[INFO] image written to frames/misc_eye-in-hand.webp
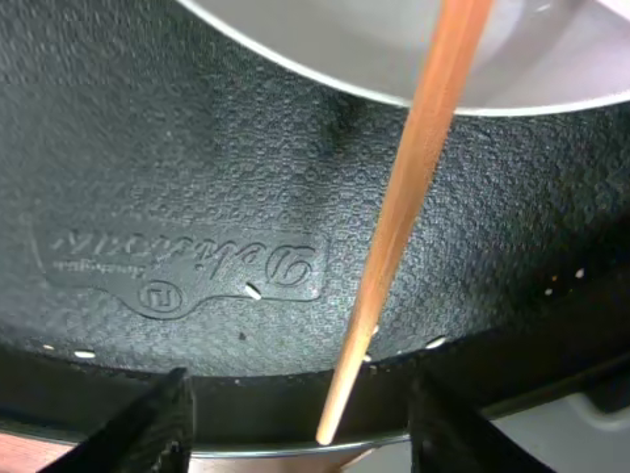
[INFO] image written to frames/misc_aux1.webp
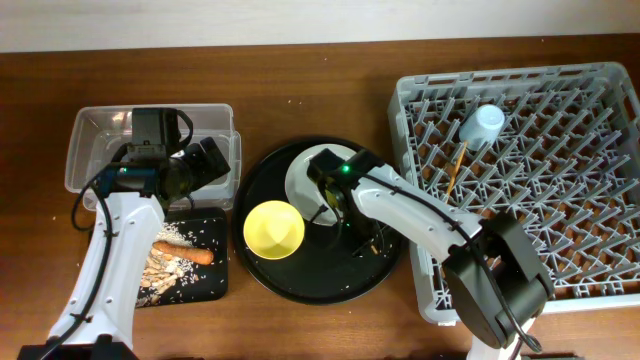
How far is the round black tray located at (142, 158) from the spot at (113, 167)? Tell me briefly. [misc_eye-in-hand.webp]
roughly 0.3 inches
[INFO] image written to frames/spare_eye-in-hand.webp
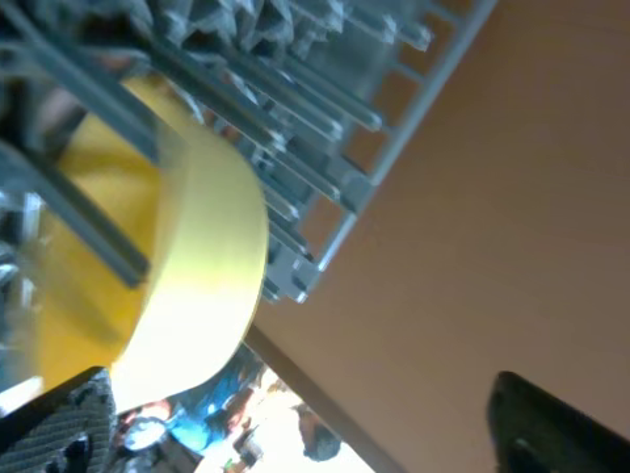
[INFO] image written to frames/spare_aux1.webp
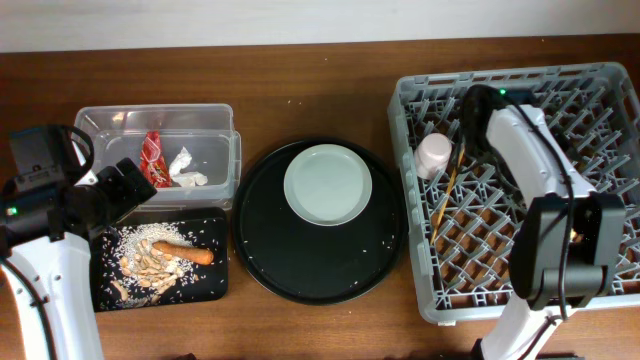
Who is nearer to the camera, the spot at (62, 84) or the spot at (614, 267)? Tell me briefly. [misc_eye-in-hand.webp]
The spot at (62, 84), it seems.
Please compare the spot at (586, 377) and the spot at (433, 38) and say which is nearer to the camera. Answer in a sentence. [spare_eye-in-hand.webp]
It's the spot at (433, 38).
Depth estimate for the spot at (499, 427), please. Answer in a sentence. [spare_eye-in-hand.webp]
It's about 3.6 inches away.
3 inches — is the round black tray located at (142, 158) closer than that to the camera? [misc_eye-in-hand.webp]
No
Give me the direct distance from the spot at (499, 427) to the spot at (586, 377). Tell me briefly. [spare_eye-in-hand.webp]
Somewhere around 16.5 inches.
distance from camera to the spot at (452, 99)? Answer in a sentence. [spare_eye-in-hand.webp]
The camera is 16.8 inches from the spot at (452, 99).
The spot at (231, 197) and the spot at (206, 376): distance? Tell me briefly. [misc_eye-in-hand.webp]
About 3.0 inches, straight-line.
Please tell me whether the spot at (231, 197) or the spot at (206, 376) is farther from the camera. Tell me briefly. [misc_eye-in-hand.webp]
The spot at (206, 376), I'd say.
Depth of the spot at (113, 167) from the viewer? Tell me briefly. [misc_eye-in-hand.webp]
About 4.2 inches from the camera.
